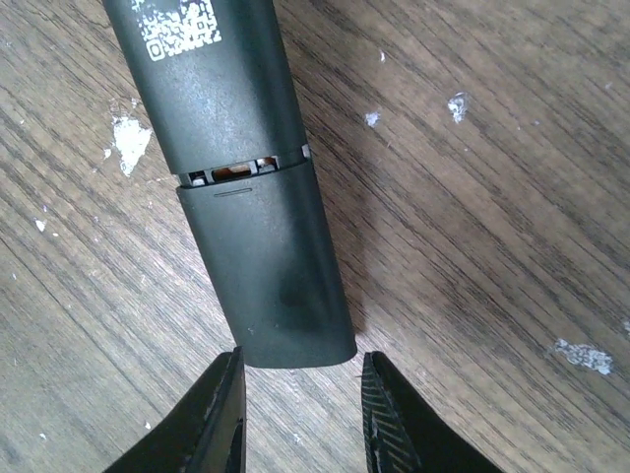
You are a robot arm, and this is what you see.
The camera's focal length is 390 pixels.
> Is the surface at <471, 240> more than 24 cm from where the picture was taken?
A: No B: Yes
A
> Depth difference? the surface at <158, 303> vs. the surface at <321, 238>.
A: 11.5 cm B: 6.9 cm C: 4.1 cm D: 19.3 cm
C
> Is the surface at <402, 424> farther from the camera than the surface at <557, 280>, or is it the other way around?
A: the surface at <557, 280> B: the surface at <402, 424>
A
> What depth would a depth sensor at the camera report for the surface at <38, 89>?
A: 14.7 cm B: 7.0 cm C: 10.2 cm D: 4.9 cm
A
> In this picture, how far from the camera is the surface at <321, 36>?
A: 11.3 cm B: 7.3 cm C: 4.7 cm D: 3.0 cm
A
